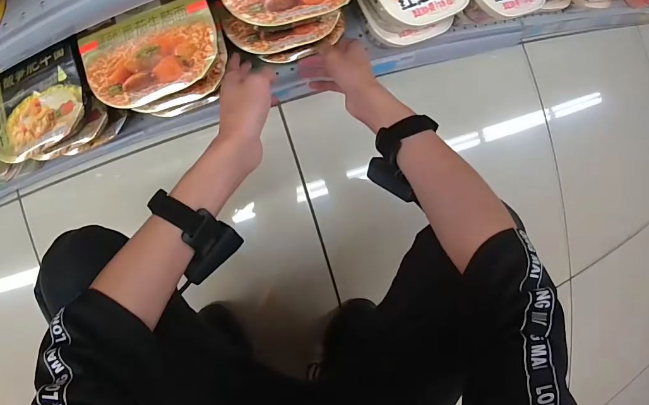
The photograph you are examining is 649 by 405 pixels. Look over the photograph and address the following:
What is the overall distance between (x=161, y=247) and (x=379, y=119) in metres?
0.265

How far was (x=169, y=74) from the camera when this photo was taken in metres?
0.360

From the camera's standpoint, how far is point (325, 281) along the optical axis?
774 millimetres

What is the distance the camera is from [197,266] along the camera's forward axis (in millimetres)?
365

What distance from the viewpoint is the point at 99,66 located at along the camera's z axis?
13.71 inches

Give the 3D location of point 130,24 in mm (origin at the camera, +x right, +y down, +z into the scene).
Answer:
(-206, -196, 350)

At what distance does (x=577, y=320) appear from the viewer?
85.4cm

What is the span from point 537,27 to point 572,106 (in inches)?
166.53

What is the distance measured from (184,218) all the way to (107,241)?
111 mm

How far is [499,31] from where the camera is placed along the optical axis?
63.6 centimetres

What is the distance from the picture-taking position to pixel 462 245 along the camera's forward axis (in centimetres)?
36.2

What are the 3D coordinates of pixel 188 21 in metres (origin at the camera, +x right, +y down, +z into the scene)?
(-0.140, -0.192, 0.358)

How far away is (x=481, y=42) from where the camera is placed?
0.648 m

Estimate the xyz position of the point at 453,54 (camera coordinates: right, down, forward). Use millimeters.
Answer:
(247, -270, 655)

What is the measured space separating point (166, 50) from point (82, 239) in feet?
0.722

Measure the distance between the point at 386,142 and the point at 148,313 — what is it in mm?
298

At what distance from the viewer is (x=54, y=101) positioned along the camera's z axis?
34.3 centimetres

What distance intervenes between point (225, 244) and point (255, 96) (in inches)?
5.96
